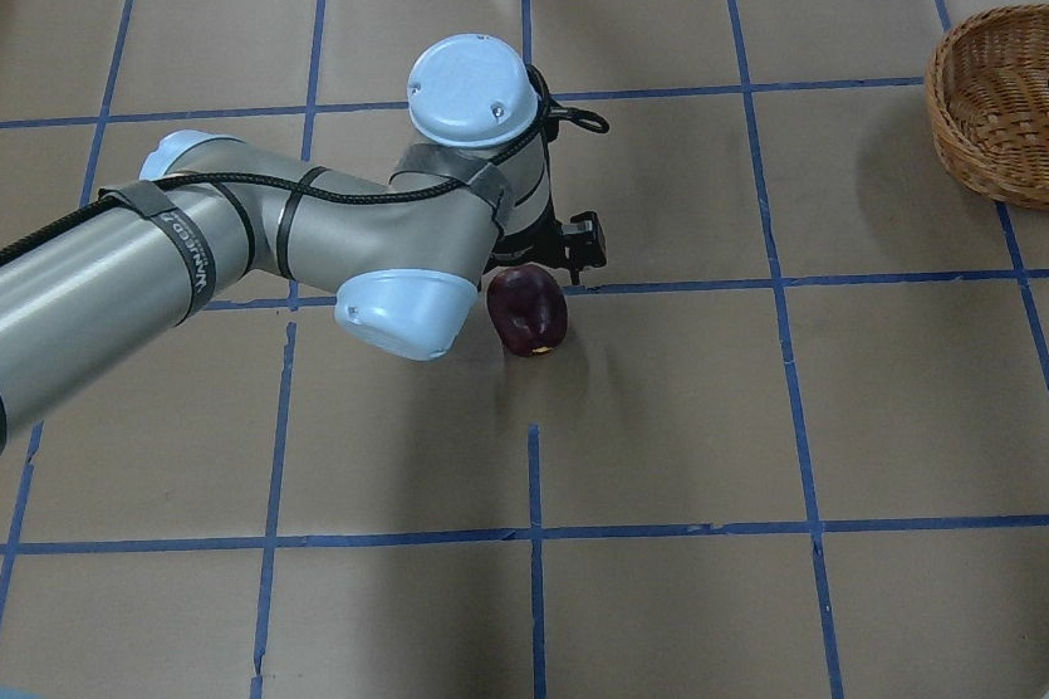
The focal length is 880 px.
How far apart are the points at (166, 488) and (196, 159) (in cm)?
41.0
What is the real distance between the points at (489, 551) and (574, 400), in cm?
16.1
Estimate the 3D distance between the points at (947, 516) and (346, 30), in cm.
81.8
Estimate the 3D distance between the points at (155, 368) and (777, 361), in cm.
60.9
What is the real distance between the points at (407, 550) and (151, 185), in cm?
42.6
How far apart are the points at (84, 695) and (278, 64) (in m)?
0.68
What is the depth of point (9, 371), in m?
0.37
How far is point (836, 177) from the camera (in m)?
0.92
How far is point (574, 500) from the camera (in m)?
0.80
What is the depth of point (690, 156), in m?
0.94
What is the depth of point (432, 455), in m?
0.82
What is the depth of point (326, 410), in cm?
84.3
